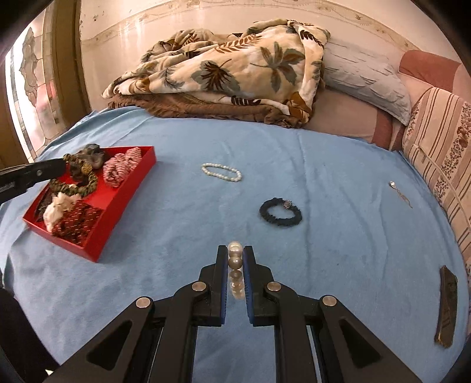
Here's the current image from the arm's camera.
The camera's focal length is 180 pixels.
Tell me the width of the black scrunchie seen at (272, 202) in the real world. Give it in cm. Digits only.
6.2
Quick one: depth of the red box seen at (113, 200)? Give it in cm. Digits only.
21.6
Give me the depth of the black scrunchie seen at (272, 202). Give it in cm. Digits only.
26.7
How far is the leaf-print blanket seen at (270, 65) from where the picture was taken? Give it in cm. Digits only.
38.3
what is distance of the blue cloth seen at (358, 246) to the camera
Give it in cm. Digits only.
20.6
